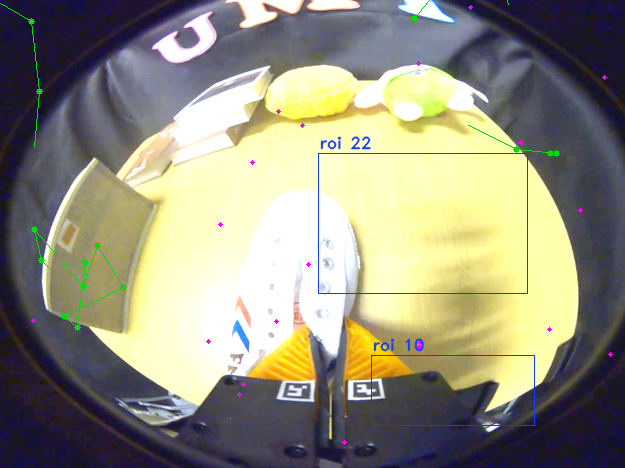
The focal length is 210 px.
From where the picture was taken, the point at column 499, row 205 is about 0.19 m away.
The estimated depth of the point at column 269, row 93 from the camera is 0.29 m.
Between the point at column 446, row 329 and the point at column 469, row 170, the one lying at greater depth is the point at column 469, row 170.
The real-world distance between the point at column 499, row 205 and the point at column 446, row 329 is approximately 0.19 m.
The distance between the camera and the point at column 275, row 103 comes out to 0.29 m.
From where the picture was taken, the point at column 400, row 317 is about 0.17 m away.
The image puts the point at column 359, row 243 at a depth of 0.21 m.
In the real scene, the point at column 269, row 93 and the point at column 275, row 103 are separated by 0.03 m, point to point.
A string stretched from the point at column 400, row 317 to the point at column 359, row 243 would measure 0.09 m.
